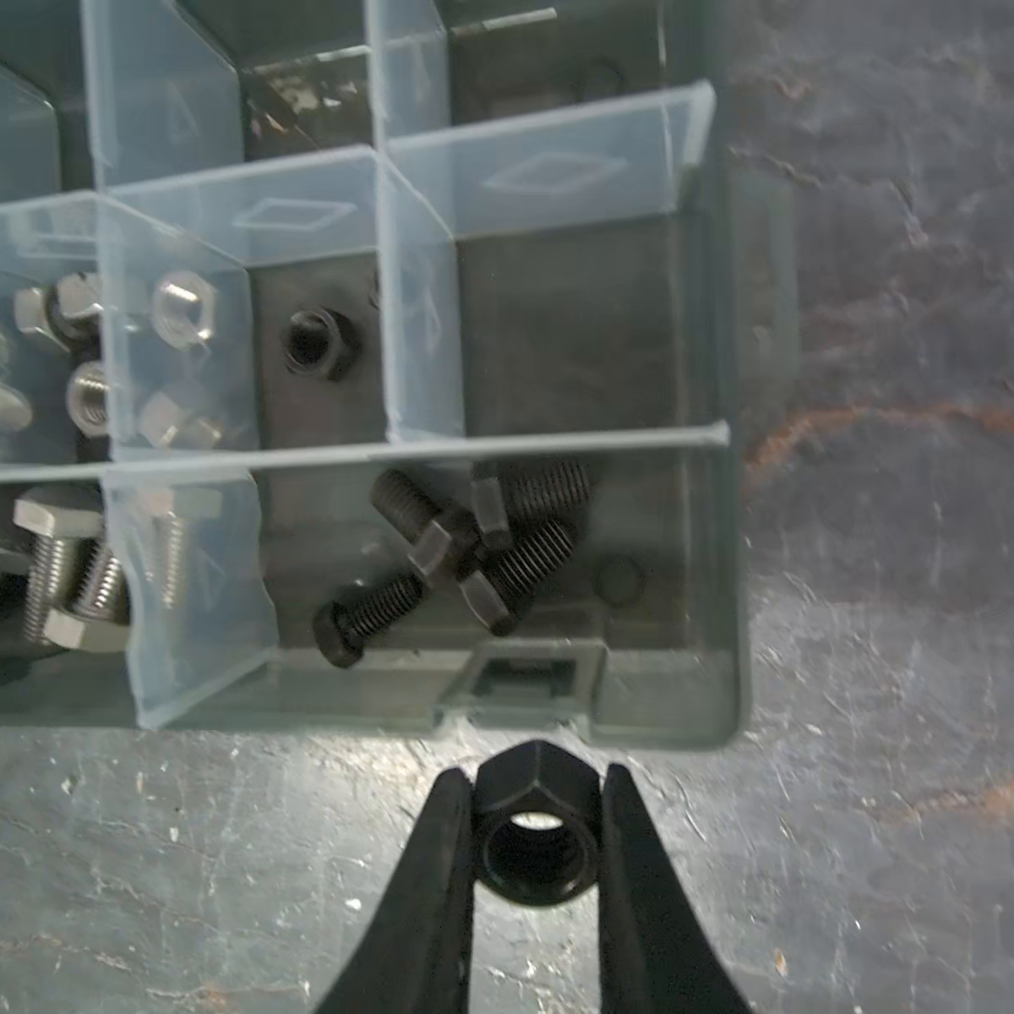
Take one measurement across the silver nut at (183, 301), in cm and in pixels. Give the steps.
Real span ≈ 2.1 cm
Edges: (183, 271), (183, 349)
Span in pixels = 349 − 271 = 78 px
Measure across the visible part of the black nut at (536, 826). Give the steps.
Real span ≈ 2.6 cm
Edges: (536, 740), (536, 906)
Span in pixels = 906 − 740 = 166 px
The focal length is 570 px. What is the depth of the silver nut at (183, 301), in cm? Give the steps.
Depth = focal length × real span ÷ span in pixels = 570 × 2.1 ÷ 78 = 15.3 cm
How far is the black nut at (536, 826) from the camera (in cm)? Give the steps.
Depth = focal length × real span ÷ span in pixels = 570 × 2.6 ÷ 166 = 8.9 cm
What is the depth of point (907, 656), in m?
0.164
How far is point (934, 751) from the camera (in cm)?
16.3
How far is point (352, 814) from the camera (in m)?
0.193
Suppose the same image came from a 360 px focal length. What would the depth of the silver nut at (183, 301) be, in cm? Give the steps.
Depth = focal length × real span ÷ span in pixels = 360 × 2.1 ÷ 78 = 9.7 cm
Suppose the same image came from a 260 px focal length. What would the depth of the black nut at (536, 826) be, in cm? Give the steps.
Depth = focal length × real span ÷ span in pixels = 260 × 2.6 ÷ 166 = 4.1 cm
